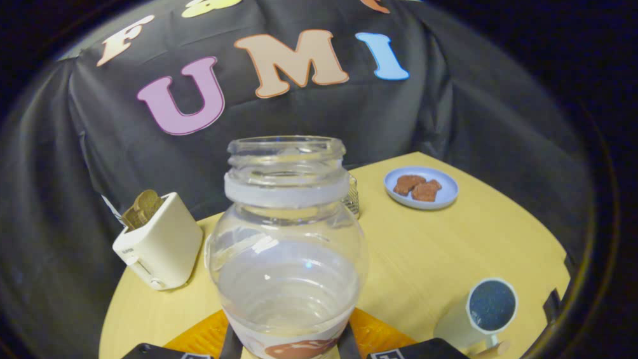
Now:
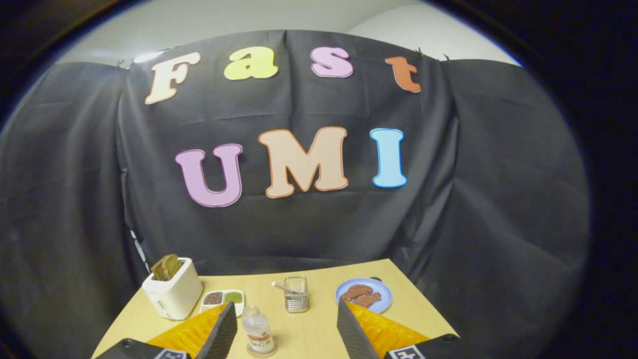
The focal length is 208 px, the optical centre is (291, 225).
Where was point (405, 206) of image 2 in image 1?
[416, 98]
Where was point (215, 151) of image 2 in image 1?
[184, 70]
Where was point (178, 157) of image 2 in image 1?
[141, 93]
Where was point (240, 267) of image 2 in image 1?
hidden
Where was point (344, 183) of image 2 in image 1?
[344, 77]
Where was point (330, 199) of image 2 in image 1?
[334, 94]
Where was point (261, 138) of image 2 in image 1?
[237, 44]
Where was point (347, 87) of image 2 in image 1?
[318, 3]
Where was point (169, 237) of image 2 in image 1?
[146, 184]
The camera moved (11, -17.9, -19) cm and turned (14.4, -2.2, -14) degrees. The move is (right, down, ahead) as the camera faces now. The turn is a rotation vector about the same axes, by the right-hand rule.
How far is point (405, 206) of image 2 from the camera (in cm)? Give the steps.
In image 1: (416, 98)
Lens distortion: too large to triangulate
Depth by eye: about 84.7 cm
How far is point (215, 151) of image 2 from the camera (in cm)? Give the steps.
In image 1: (184, 70)
Lens distortion: too large to triangulate
Depth by eye: about 75.1 cm
